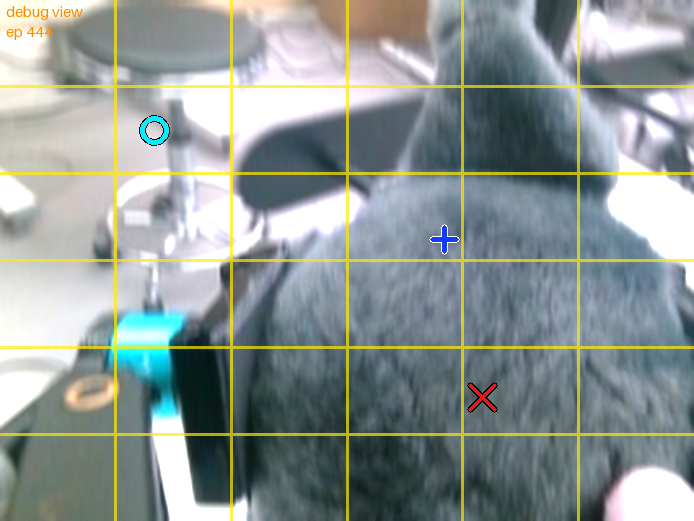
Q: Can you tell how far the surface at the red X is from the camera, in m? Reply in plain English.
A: The distance between the lens and the surface at the red X is 0.07 metres.
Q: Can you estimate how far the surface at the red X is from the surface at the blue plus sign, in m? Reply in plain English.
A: A straight line from the surface at the blue plus sign to the surface at the red X would be 0.02 metres long.
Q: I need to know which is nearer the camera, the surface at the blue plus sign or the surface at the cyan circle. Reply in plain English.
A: In this photo, of the surface at the blue plus sign and the surface at the cyan circle, the one closer to the camera is the surface at the blue plus sign.
